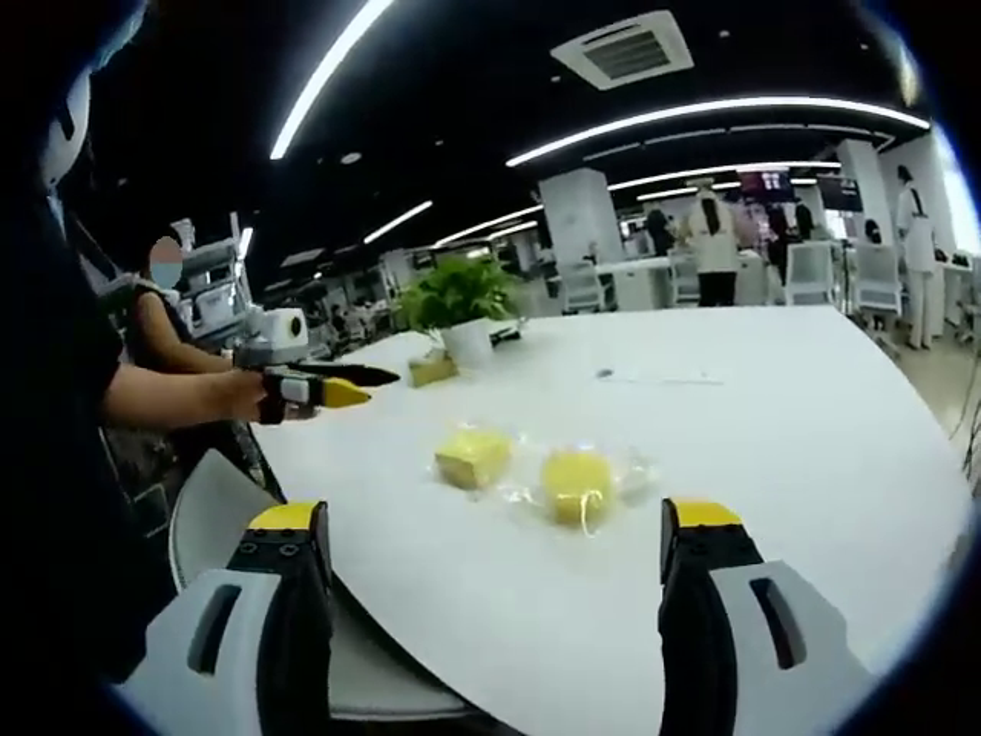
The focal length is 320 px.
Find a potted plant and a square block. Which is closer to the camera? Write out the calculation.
Potted plant: pixel (460, 299), depth: about 85.5 cm
Square block: pixel (472, 456), depth: about 40.4 cm
Compare the depths: 40.4 < 85.5
Closer to the camera: square block
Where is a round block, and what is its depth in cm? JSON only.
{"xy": [578, 479], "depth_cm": 31.8}
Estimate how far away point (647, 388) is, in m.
0.540
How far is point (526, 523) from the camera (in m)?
0.320
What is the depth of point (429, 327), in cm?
95.0
